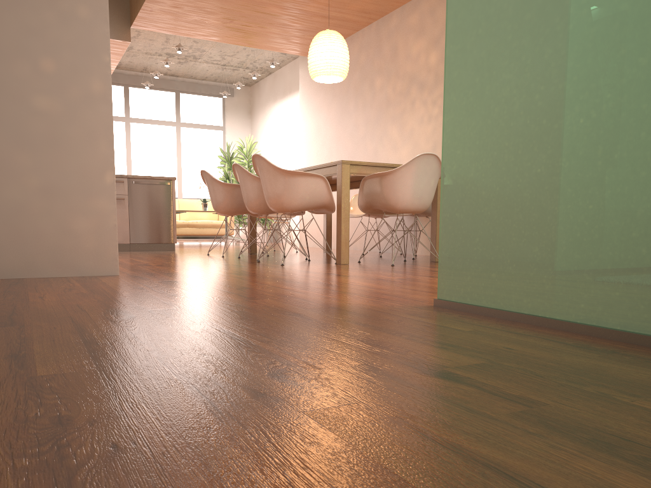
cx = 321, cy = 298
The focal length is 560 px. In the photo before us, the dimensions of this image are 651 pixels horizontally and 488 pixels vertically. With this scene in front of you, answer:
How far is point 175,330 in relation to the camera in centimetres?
156

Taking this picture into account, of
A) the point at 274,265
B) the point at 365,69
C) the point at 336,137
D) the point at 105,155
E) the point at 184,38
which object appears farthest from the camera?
the point at 184,38

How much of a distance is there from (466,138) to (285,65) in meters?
9.78

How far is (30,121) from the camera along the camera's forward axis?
9.98 ft

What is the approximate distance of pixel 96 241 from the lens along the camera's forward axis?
3.26m

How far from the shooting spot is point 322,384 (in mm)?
1019

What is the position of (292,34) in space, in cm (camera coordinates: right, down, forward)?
(-38, -344, 731)

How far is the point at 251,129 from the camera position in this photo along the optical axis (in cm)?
1251

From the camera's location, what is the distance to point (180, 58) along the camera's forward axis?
10.4 meters

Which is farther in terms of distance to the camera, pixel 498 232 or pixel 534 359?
pixel 498 232

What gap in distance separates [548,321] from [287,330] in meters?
0.76

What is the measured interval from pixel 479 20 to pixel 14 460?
5.92ft

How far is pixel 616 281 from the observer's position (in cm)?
144

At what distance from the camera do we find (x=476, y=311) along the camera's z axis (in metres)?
1.88

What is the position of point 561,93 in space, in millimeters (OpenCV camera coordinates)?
(665, -570, 1557)

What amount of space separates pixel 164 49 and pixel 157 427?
10.5 metres

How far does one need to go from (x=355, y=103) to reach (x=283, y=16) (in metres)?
1.37

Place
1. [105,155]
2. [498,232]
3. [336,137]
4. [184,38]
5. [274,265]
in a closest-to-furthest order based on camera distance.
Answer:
[498,232] → [105,155] → [274,265] → [336,137] → [184,38]

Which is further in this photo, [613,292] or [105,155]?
[105,155]

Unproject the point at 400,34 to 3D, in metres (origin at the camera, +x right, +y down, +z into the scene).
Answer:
(0.91, -3.01, 6.40)

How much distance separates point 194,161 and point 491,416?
12.0 metres

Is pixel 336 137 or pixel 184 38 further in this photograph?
pixel 184 38

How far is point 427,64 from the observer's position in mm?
6016
